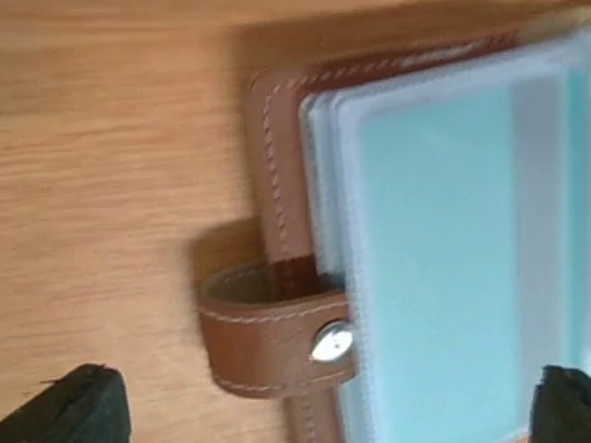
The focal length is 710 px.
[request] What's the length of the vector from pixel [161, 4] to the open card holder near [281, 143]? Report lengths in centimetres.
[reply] 3.4
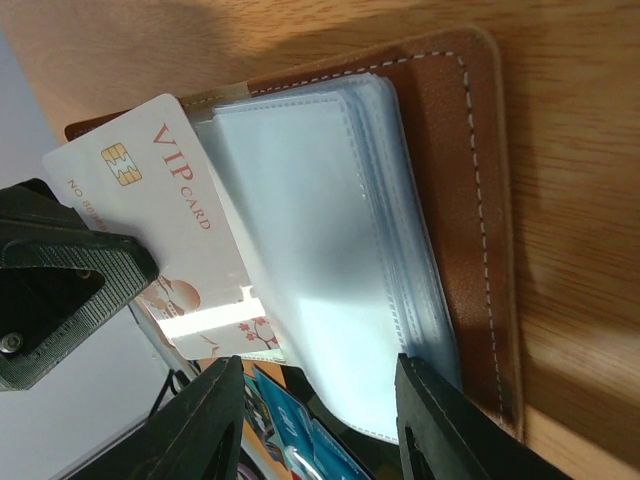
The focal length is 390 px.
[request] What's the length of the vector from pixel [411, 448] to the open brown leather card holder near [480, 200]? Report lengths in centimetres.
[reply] 5.6
